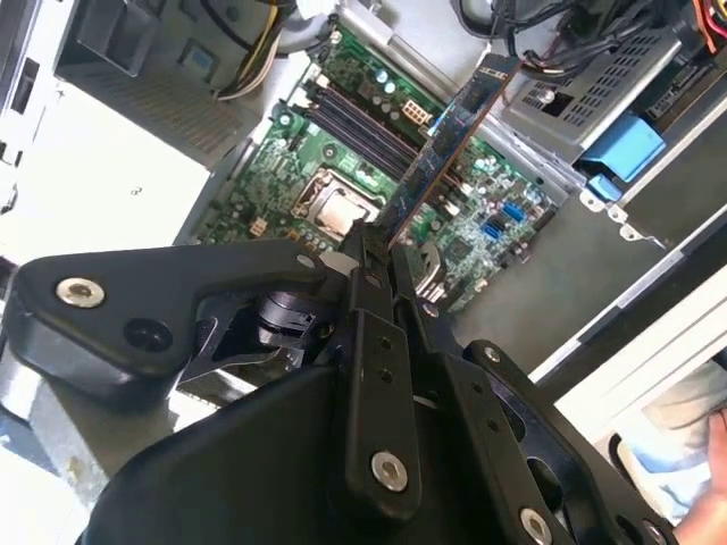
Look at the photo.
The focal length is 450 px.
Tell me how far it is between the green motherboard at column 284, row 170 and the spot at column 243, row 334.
about 29.6cm

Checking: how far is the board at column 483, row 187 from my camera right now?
about 38.3cm

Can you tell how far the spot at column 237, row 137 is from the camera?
about 29.9cm

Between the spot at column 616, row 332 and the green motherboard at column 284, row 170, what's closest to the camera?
the spot at column 616, row 332

